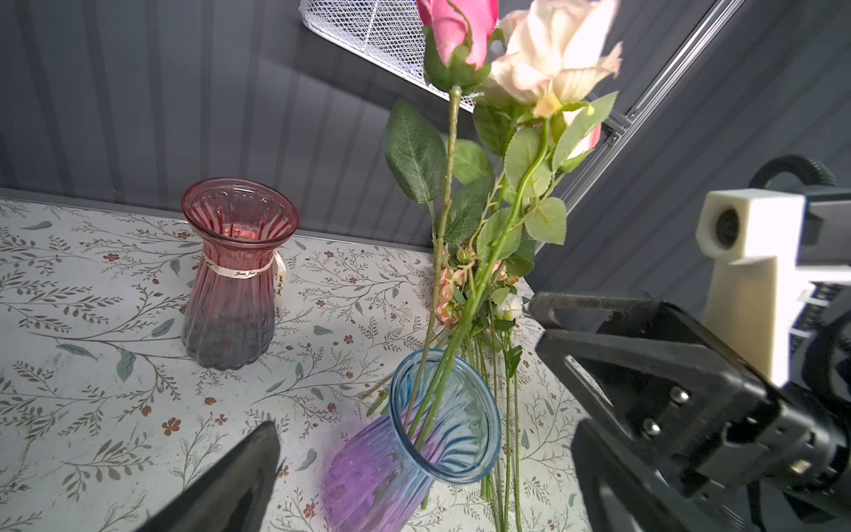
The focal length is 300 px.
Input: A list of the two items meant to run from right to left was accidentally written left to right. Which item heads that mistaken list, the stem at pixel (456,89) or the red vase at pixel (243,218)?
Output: the red vase
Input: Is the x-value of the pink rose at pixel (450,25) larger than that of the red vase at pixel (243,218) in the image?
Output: yes
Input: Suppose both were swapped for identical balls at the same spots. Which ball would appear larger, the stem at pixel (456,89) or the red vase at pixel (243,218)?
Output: the stem
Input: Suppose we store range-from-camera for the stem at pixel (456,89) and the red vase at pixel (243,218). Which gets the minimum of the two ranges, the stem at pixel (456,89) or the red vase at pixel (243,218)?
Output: the stem
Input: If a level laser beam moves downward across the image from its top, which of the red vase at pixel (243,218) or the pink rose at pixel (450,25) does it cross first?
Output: the pink rose
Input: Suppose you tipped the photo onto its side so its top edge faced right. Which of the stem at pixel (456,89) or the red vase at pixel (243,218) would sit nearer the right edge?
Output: the stem
